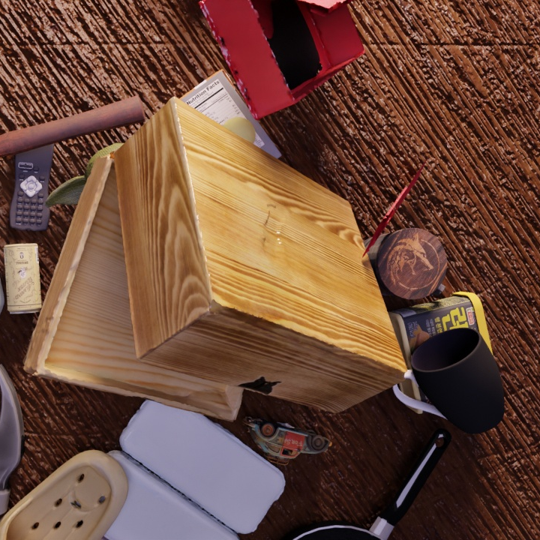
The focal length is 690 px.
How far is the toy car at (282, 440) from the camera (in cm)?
83.6
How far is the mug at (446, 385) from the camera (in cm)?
77.9
